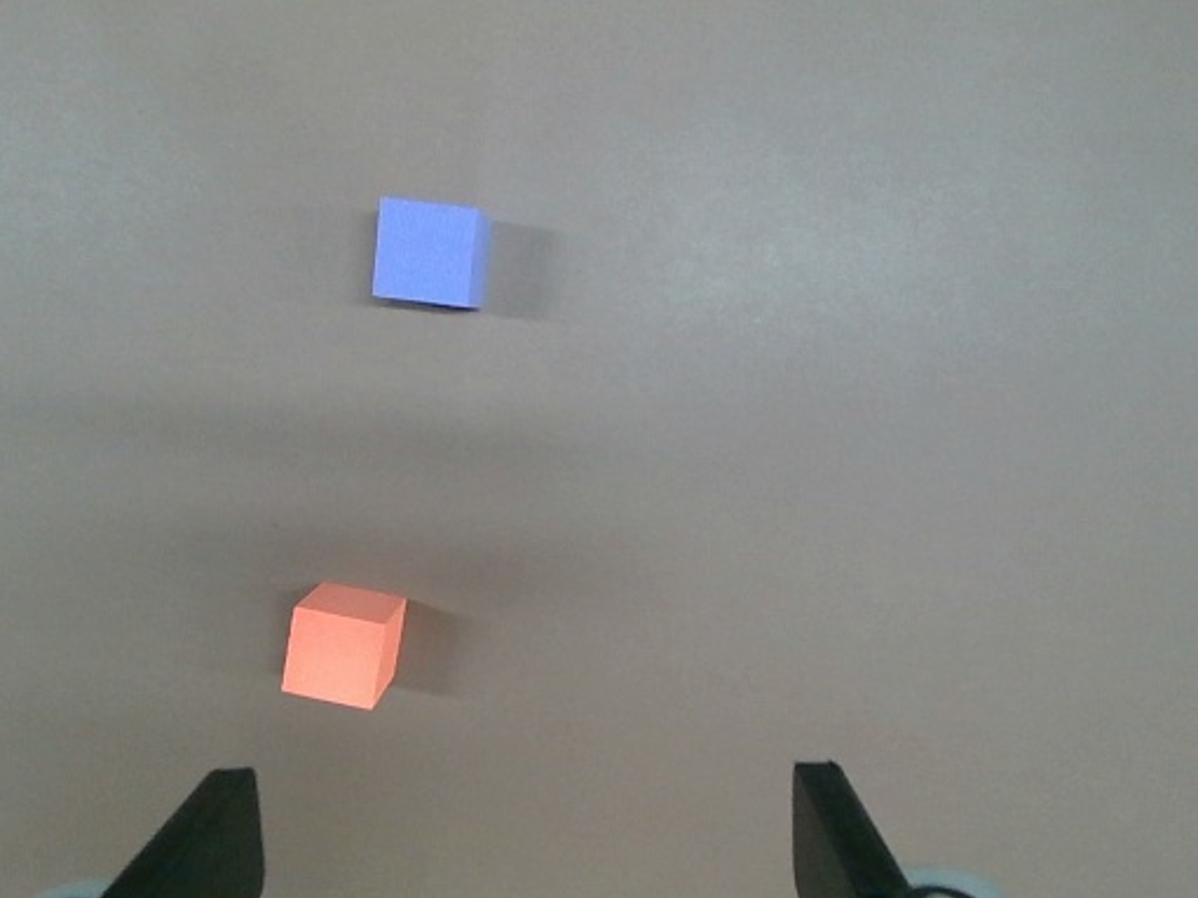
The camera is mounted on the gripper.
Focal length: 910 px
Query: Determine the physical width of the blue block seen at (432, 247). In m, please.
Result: 0.068 m.
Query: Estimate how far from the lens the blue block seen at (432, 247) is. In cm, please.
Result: 55.3 cm.
